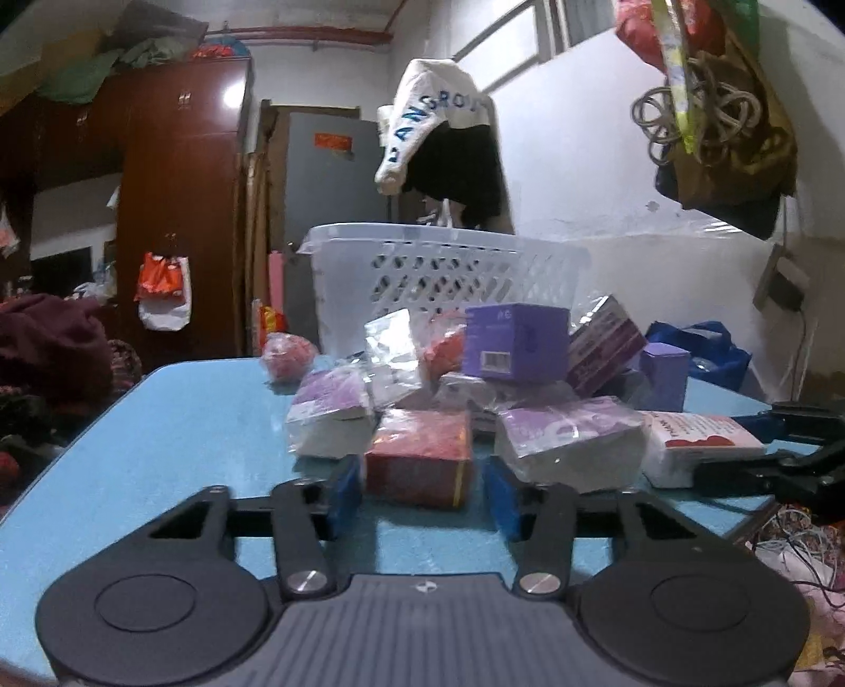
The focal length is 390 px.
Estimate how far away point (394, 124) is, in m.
1.17
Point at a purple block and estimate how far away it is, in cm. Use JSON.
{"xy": [517, 342], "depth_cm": 18.5}
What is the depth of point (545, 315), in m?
0.19
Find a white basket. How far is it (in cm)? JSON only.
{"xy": [371, 270], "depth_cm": 30.0}
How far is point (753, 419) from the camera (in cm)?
18.3
